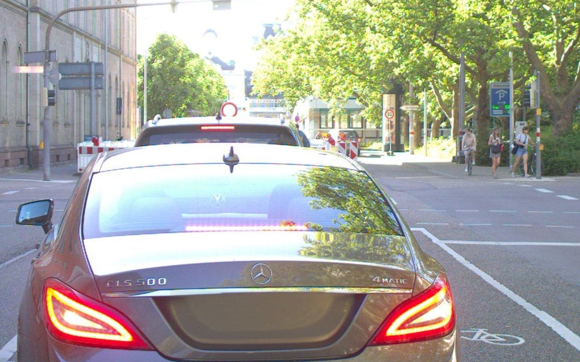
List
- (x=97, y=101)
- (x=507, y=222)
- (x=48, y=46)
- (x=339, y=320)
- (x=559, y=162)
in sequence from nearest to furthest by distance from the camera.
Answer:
(x=339, y=320) < (x=507, y=222) < (x=559, y=162) < (x=48, y=46) < (x=97, y=101)

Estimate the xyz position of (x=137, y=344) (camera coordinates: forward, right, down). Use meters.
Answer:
(5.68, -0.57, 0.60)

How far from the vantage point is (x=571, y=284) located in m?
15.5

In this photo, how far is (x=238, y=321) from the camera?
5709mm

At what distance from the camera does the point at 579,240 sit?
21.5 m

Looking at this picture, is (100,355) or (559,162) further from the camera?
(559,162)

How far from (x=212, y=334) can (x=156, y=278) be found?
0.30m

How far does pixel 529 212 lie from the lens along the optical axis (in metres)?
28.2

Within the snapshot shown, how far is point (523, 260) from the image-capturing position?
18.4 meters

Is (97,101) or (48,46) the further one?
(97,101)

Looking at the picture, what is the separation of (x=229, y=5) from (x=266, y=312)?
42.6 meters

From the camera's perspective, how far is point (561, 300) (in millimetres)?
14012

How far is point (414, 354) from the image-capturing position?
579 cm

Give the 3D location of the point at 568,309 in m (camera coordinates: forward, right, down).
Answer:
(13.16, 2.39, 1.10)

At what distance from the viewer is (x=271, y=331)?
5720mm

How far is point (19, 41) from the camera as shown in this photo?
52385 mm

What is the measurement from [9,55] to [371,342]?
150 feet

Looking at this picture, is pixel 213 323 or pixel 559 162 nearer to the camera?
pixel 213 323

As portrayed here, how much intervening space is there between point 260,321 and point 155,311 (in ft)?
1.29

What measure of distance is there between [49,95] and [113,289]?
5171 cm

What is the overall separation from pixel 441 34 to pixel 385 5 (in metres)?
8.35

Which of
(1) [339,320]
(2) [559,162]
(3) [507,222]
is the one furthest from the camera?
(2) [559,162]

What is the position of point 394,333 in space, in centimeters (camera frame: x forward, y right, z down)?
(574, 39, 57)
